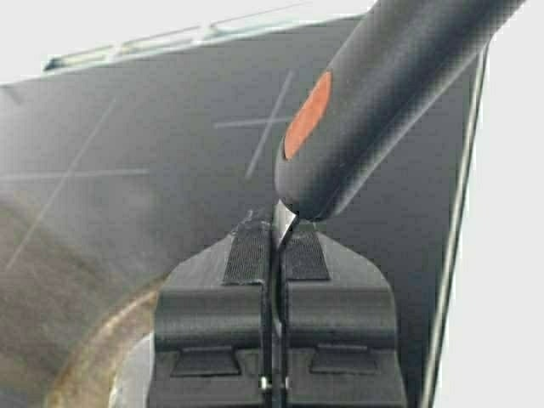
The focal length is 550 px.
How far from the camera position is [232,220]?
1.520 ft

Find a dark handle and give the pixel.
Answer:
(373, 93)

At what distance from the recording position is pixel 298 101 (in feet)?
1.725

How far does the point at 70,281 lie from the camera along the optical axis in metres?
0.503
